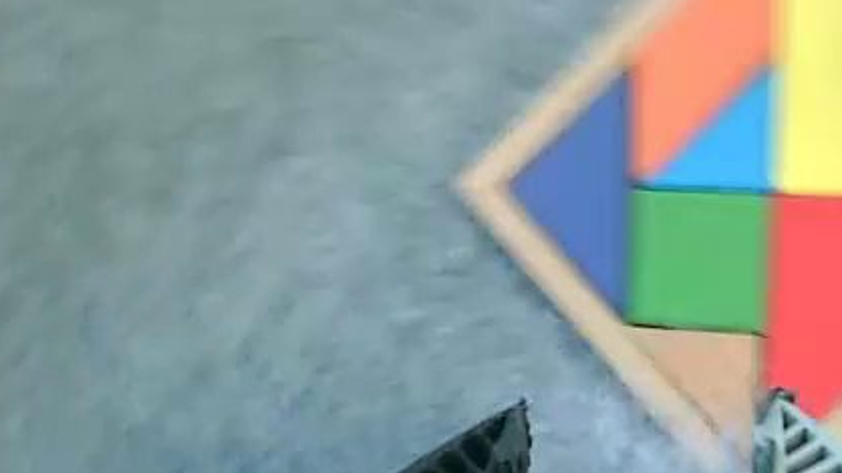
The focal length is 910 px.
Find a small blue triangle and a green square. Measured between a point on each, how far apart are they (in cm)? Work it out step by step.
Small blue triangle: at (730, 153), depth ≈ 23.7 cm
Green square: at (699, 244), depth ≈ 23.7 cm
Gap in the image plane ≈ 2.5 cm
Depth gap = 23.7 − 23.7 = 0.0 cm
Straight-line distance = √(gap in the image plane² + depth gap²) = √(2.5² + 0.0²) = 2.5 cm
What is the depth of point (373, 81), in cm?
27.3
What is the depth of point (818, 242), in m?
0.23
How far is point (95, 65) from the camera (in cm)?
29.9
